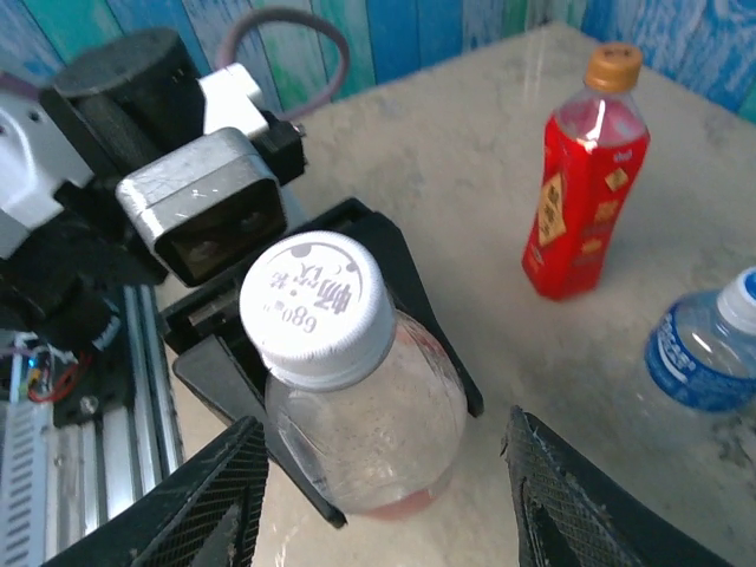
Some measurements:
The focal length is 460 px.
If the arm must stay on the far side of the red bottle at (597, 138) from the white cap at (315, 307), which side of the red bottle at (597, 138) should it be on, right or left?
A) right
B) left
A
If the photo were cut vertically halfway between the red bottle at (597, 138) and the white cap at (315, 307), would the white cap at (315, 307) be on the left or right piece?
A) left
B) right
A
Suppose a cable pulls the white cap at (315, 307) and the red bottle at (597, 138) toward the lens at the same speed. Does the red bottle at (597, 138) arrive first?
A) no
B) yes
A
